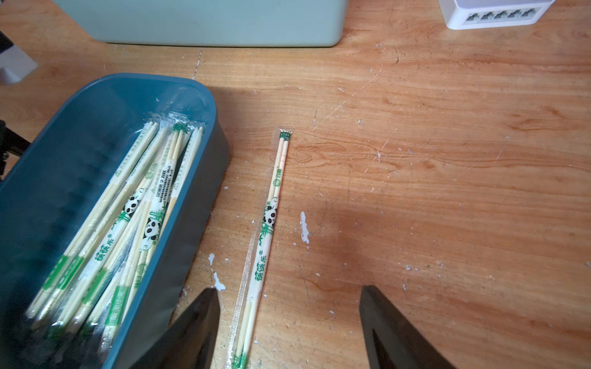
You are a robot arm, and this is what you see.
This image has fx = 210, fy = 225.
The shallow dark blue plastic tray at 54,185 - right of the hand or not?
=> No
20 centimeters forward along the gripper axis — would that still leave it short of the shallow dark blue plastic tray at 54,185?
=> No
